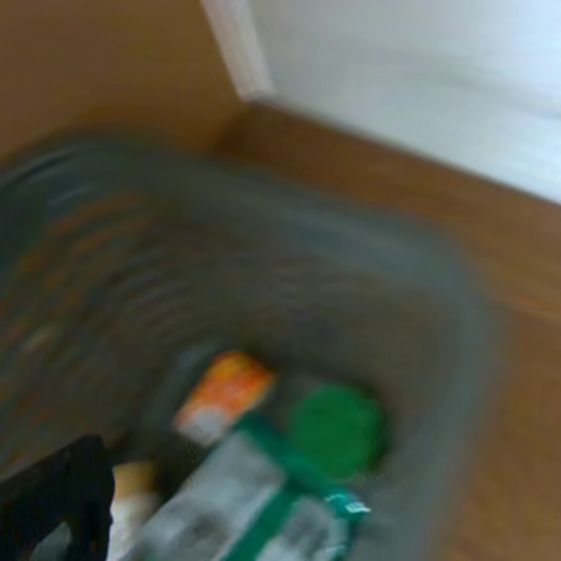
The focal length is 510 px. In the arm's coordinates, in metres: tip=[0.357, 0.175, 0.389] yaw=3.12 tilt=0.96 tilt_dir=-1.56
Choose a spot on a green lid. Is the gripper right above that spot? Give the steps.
Green lid: at (338, 418)
Where the gripper would land: (375, 536)
Gap right in the picture ≈ -0.026 m
Gap up in the picture ≈ 0.077 m
Picture right, in the arm's axes = (cos(yaw), sin(yaw)) = (cos(3.12), sin(3.12)) = (-1.000, 0.022)
Picture up, in the arm's axes = (-sin(yaw), cos(yaw)) = (-0.022, -1.000)
Move = gap right * picture right + gap up * picture up = -0.026 * (-1.000, 0.022) + 0.077 * (-0.022, -1.000) = (0.024, -0.078) m
Goal = tip + move = (0.357, 0.175) + (0.024, -0.078) = (0.381, 0.097) m
Distance to move = sqrt(0.024^2 + (-0.078)^2) = 0.082 m
Lined up (within 0.02 m)? 0.082 >= 0.02, so no
